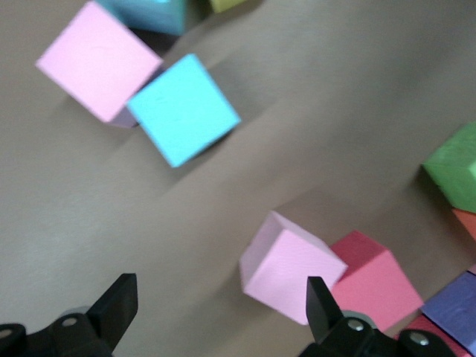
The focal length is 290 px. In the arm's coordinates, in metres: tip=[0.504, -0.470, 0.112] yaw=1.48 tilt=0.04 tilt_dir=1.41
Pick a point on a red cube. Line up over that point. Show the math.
Red cube: pixel (372, 286)
Going straight down, the gripper lands at: (224, 234)
Offset right in the image ≈ 0.118 m
Offset up in the image ≈ -0.030 m
Image right, in the arm's axes = (cos(yaw), sin(yaw)) = (cos(1.48), sin(1.48)) = (0.091, 0.996)
Image up, in the arm's axes = (-sin(yaw), cos(yaw)) = (-0.996, 0.091)
Move = offset right · image right + offset up · image up = 0.118 · (0.091, 0.996) + (-0.030) · (-0.996, 0.091) = (0.041, 0.115) m
Goal = tip + move = (0.504, -0.470) + (0.041, 0.115) = (0.545, -0.355) m
Length of the move = √(0.041² + 0.115²) = 0.122 m
Lined up to begin with (within 0.02 m)? 0.122 ≥ 0.02, so no
